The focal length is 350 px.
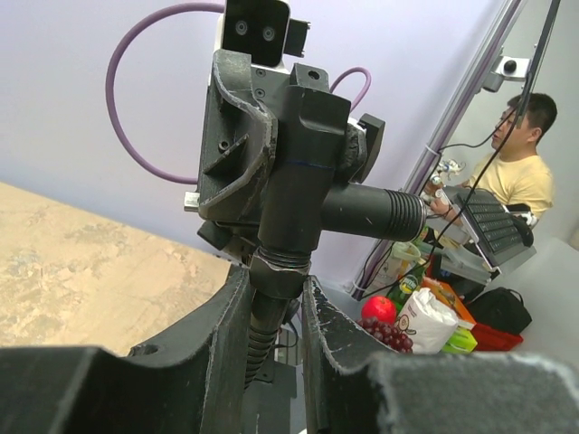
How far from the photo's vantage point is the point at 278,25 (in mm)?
231

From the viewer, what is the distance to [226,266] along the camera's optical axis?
84.3 centimetres

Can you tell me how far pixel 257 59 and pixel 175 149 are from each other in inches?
24.76

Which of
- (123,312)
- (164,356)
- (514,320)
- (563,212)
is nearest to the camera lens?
(164,356)

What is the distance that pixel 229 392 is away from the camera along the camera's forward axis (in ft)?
0.297

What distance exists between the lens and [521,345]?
7.720ft

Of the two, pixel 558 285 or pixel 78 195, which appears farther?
pixel 558 285

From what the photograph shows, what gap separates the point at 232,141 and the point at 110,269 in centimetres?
59.1

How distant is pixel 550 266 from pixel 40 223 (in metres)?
2.734

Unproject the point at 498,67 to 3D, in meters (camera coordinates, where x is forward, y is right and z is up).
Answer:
(0.702, 0.410, 0.307)

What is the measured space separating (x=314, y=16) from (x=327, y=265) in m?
0.577

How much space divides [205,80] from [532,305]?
8.412 feet

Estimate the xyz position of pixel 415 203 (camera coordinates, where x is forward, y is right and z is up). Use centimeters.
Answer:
(13.8, 4.7, 0.6)

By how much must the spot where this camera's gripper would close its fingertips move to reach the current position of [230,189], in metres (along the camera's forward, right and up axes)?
(0.003, -0.020, 0.037)

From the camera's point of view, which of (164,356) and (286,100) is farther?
(286,100)

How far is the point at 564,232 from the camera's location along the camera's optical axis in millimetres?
2221

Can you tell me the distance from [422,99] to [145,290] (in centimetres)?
68.8

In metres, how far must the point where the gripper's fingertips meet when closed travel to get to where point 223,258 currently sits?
0.760

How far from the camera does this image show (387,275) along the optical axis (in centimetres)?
93.5

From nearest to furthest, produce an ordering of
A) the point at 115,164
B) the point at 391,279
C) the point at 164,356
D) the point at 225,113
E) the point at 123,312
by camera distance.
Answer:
the point at 164,356, the point at 225,113, the point at 123,312, the point at 115,164, the point at 391,279

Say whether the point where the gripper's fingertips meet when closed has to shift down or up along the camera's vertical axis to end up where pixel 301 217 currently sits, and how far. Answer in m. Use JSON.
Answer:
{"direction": "up", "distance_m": 0.025}

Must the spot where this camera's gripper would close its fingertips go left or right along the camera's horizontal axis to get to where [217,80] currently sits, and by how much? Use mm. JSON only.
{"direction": "left", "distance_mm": 33}

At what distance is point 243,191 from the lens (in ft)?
0.487

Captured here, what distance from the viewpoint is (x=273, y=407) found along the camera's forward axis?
1.755 ft

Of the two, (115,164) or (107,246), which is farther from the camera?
(115,164)

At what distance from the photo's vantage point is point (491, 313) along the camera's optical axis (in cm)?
239.2

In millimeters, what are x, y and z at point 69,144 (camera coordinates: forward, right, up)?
(807, -523, 175)
